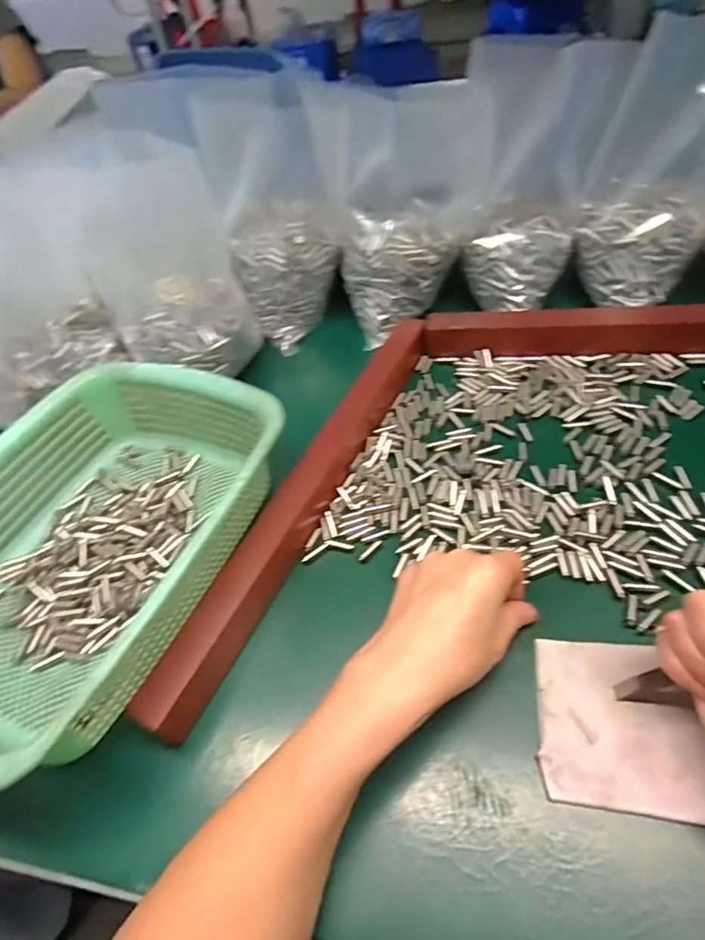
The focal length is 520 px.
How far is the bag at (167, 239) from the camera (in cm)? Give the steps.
Edges: (117, 131), (198, 369)
Actual size: about 23.2 cm
Size in the image = sqrt((198 - 117)^2 + (369 - 131)^2) = 251 px
Distance = focal length * actual size / size in the image = 520 * 23.2 / 251 = 48.1 cm
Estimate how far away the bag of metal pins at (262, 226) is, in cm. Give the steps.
Edges: (220, 87), (295, 351)
Actual size: about 28.3 cm
Size in the image = sqrt((295 - 220)^2 + (351 - 87)^2) = 274 px
Distance = focal length * actual size / size in the image = 520 * 28.3 / 274 = 53.7 cm
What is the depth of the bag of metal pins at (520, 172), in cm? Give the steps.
Edges: (516, 36), (516, 310)
Actual size: about 24.4 cm
Size in the image = 310 - 36 = 274 px
Distance = focal length * actual size / size in the image = 520 * 24.4 / 274 = 46.3 cm
